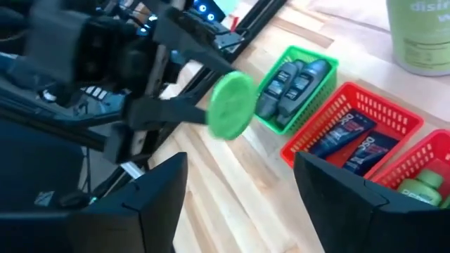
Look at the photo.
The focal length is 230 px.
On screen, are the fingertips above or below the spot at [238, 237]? above
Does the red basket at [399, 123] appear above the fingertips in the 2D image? yes
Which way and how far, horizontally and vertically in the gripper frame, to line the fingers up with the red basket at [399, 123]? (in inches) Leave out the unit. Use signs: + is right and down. (8.8, 1.9)
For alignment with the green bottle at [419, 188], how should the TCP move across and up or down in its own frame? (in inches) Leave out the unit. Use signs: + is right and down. (8.6, 4.2)
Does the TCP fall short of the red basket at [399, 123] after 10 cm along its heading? yes
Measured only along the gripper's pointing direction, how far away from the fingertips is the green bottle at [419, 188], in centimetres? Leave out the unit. 12.7
